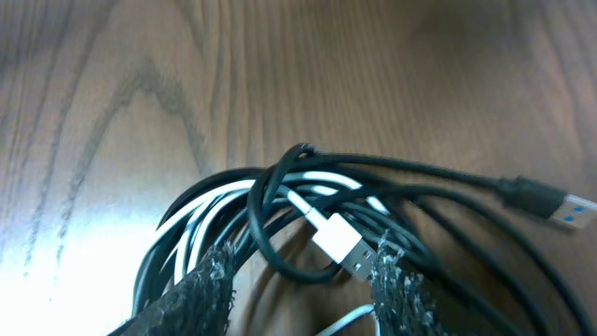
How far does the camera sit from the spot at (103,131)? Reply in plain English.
The spot at (103,131) is at a depth of 15.7 cm.
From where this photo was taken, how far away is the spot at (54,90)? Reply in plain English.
The camera sees the spot at (54,90) at a depth of 16.5 cm.
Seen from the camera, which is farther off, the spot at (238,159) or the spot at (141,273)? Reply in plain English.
Comparing the spot at (141,273) and the spot at (238,159), the more distant object is the spot at (238,159).
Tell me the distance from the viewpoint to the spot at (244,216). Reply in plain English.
The camera's distance to the spot at (244,216) comes out to 12.8 cm.
